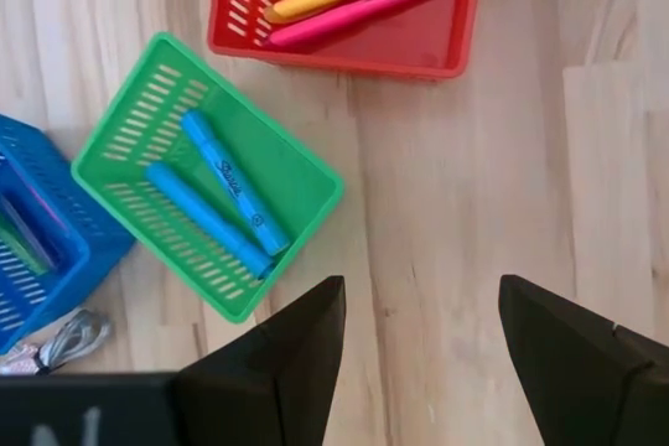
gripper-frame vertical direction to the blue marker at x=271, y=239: down
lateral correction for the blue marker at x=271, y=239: left
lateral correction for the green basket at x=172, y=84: left
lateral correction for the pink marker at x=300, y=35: left
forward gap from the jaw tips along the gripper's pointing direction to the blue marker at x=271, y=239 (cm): 15.9
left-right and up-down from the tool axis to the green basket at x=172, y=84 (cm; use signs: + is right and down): -15.6, -5.4
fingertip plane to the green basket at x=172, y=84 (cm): 18.5
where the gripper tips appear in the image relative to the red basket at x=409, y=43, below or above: below
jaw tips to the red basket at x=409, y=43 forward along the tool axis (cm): 19.8
